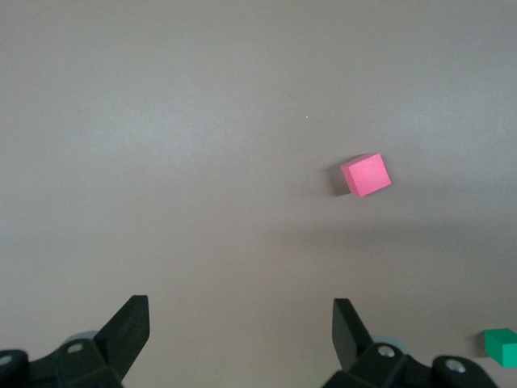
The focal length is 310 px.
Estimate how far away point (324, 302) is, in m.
0.646
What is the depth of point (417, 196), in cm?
61.3
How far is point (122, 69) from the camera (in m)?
0.590
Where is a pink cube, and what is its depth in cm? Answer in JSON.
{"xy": [365, 174], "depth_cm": 54.9}
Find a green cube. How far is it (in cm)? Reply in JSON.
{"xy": [502, 345], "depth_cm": 60.2}
